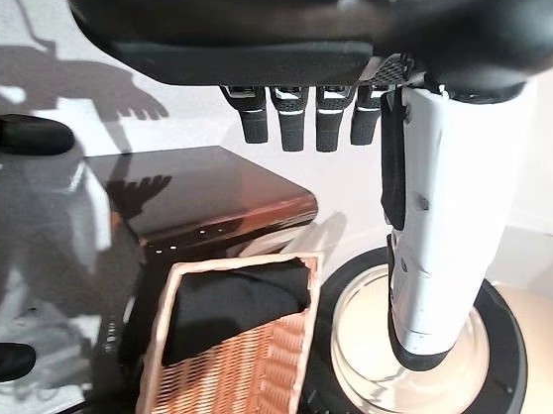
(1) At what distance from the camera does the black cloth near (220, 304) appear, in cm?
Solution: 38.3 cm
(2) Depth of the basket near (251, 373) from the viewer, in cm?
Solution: 46.6 cm
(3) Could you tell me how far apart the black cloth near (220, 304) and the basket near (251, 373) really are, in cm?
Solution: 16.3 cm
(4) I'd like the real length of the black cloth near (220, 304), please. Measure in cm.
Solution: 18.9 cm
